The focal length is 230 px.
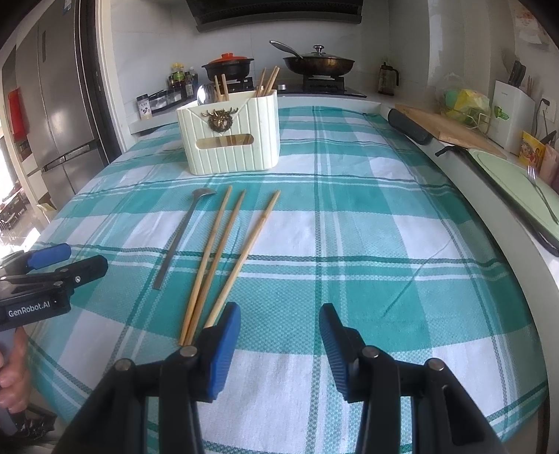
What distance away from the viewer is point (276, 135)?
364 millimetres

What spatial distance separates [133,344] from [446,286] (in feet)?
0.98

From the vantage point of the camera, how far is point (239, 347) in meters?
0.15

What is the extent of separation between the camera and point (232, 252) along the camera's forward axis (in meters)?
0.23

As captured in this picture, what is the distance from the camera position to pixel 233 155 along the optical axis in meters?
0.35

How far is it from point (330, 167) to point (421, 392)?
35.1cm

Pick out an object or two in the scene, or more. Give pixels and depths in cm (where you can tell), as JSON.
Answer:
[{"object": "fork", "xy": [542, 198]}, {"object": "cutting board", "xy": [453, 130], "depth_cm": 36.9}, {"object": "metal spoon", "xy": [180, 234], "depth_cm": 25.7}, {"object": "pan", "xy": [319, 62], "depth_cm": 73.9}, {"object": "fridge", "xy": [56, 113]}, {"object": "cream ribbed utensil holder", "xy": [230, 133], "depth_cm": 32.8}]

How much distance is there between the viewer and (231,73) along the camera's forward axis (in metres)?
0.86

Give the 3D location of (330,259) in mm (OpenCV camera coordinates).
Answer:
(50, 31, 217)

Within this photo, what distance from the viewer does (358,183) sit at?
0.33 metres

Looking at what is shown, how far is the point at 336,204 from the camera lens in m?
0.29

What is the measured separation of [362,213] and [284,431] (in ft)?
0.80

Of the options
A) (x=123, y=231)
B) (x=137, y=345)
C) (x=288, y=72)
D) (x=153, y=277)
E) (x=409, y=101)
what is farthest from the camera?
(x=288, y=72)

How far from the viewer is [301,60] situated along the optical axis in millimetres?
744

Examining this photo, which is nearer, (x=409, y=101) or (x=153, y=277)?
(x=153, y=277)

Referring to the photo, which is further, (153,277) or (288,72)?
(288,72)

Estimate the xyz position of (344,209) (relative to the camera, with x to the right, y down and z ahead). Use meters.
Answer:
(0.081, -0.023, 0.278)

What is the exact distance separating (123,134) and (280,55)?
0.92 meters
